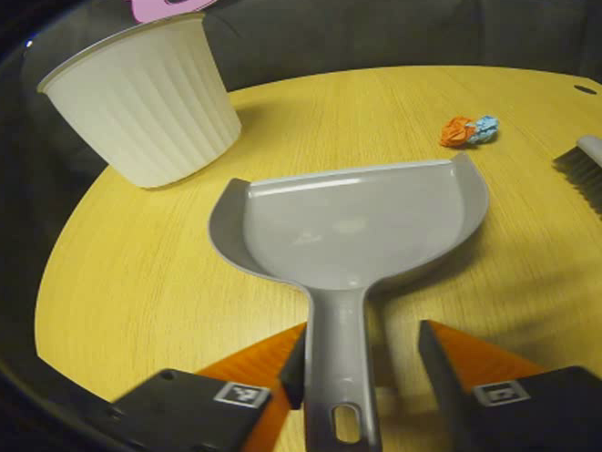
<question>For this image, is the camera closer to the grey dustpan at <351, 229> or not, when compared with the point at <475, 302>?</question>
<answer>No.</answer>
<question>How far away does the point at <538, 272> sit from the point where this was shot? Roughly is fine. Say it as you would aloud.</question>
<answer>Six inches.</answer>
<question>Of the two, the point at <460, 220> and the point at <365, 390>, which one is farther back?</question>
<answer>The point at <460, 220>.</answer>
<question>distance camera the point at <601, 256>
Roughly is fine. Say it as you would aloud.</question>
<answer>Five inches.</answer>
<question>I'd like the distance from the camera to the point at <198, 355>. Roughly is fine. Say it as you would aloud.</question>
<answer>Seven inches.</answer>
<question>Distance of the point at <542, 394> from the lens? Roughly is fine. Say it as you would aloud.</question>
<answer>Two inches.</answer>
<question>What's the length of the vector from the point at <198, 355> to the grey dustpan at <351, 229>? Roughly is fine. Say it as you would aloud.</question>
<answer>Six inches.</answer>
